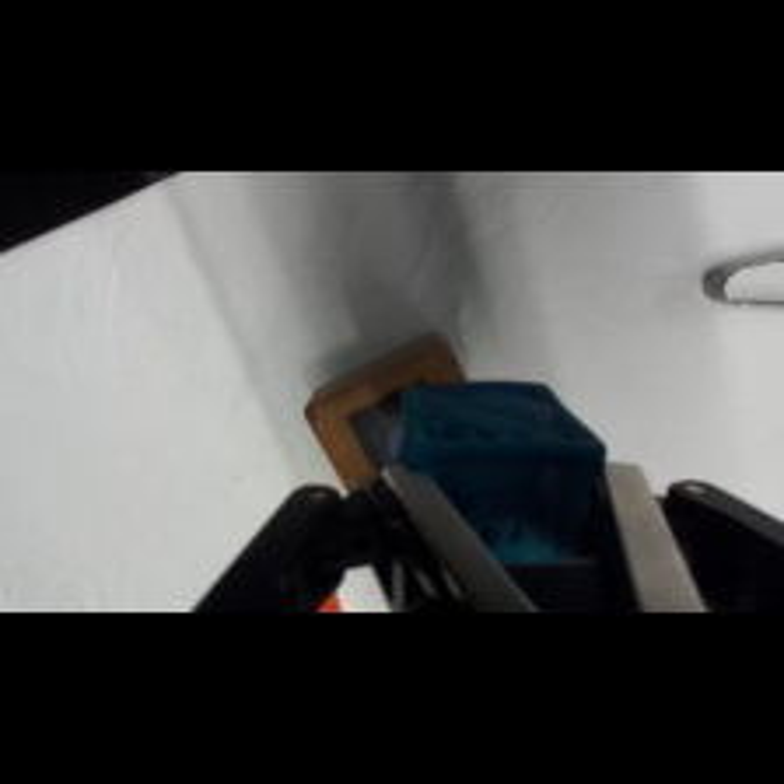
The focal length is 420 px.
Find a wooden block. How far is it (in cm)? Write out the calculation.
Pixel: (432, 362)
Edge pixels: (325, 451), (439, 337)
Apparent size = √((439 − 325)² + (451 − 337)²) = 161 px
True size ≈ 8.9 cm
Distance = focal length × true size / apparent size = 420 × 8.9 / 161 = 23.2 cm
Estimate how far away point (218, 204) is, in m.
0.24
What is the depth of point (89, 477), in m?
0.28
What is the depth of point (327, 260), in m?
0.25
